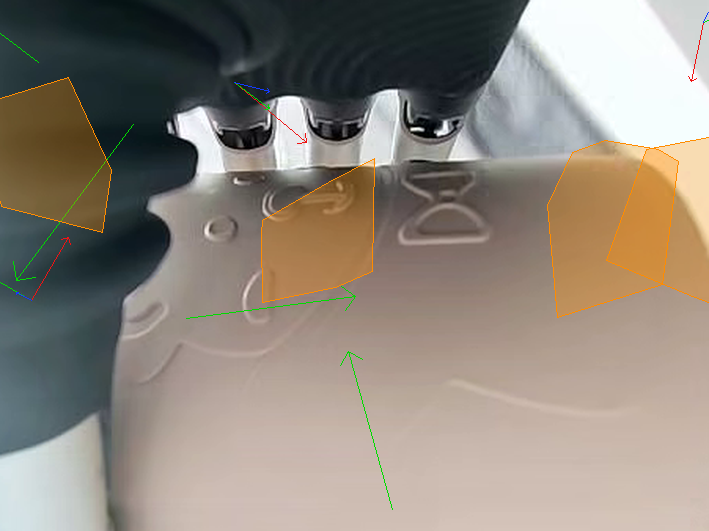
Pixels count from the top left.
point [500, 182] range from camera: 4 inches
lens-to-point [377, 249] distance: 4 inches
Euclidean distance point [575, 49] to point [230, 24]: 14 inches
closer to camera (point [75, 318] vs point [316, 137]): Point [75, 318]
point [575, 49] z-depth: 14 inches
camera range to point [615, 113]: 15 inches
